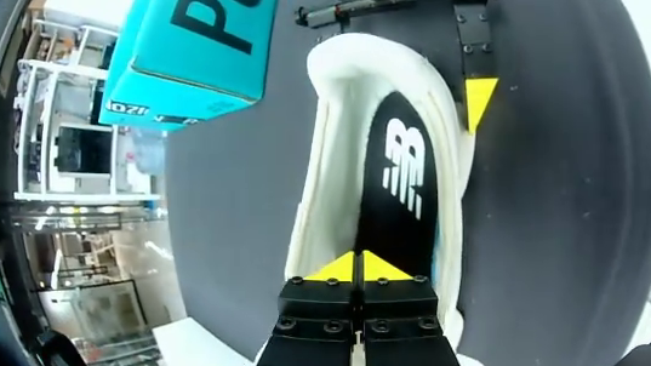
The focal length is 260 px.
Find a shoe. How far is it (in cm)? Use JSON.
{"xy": [390, 159], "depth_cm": 16.5}
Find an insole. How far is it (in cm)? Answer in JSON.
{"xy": [399, 204], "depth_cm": 15.7}
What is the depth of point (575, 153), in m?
0.140
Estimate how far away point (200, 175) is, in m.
0.326
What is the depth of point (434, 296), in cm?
7.6
